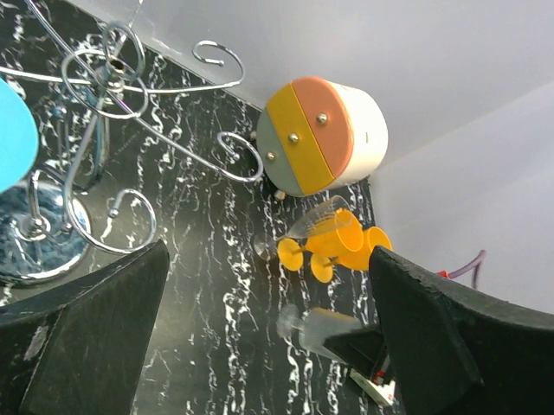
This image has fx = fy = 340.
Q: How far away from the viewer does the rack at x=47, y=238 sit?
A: 43.3 centimetres
